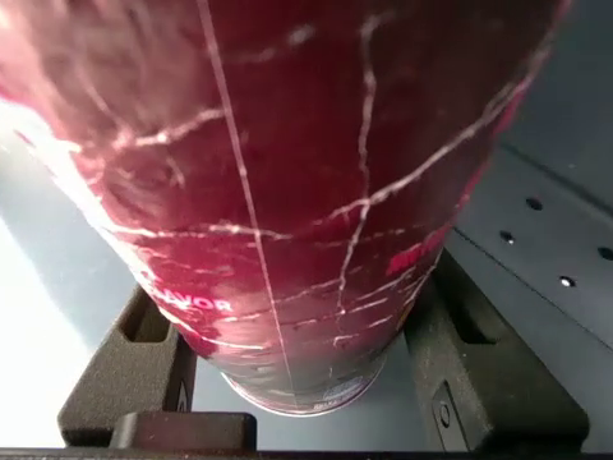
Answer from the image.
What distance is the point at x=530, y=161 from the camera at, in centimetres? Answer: 13.7 centimetres
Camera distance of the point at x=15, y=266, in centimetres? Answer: 20.8 centimetres
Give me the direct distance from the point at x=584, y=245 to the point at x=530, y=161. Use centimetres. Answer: 3.4 centimetres
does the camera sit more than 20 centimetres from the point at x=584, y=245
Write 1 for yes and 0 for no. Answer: 0
